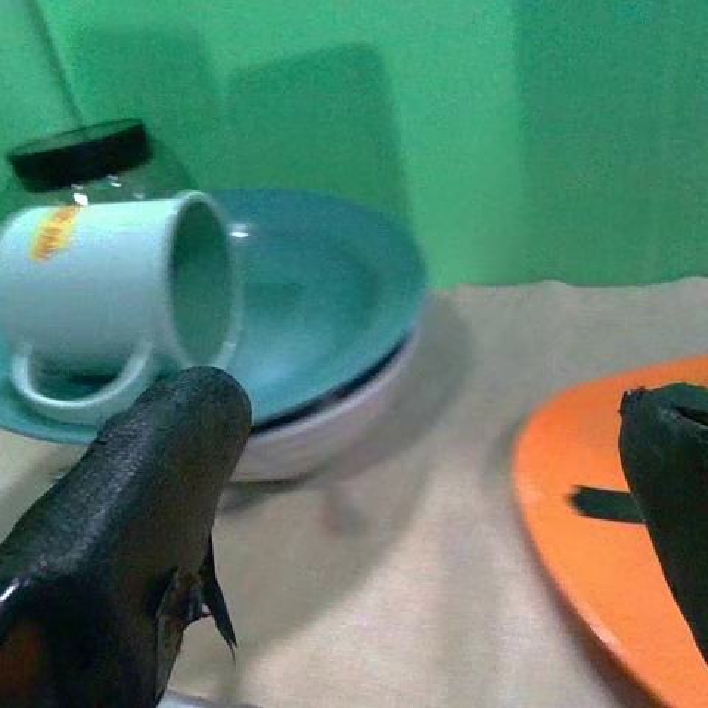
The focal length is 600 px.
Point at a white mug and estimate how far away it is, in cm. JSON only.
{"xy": [123, 291], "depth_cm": 22.6}
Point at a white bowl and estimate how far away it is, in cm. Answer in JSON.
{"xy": [286, 450], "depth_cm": 24.6}
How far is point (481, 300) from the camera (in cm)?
41.6
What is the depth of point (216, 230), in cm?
28.0
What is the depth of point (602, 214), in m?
0.382
